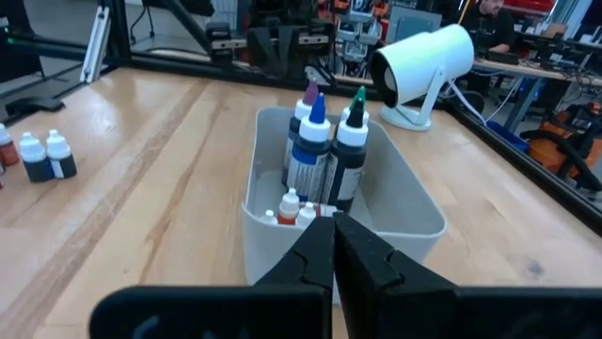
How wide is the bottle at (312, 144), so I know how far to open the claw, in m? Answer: 0.03 m.
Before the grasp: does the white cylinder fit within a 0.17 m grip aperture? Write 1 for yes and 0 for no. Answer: 1
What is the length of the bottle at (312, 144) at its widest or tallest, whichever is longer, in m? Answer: 0.10 m.
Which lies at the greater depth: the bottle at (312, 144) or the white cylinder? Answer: The white cylinder.
